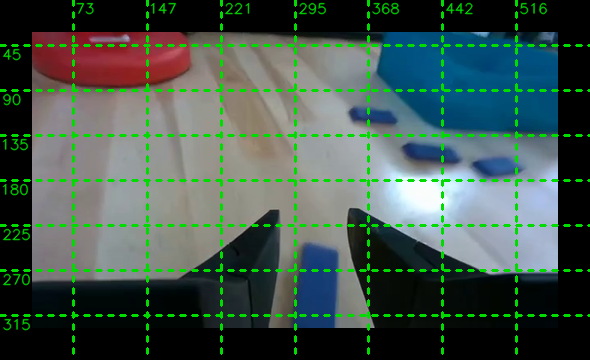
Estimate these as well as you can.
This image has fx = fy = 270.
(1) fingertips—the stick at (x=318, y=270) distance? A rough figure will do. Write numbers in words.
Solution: four centimetres
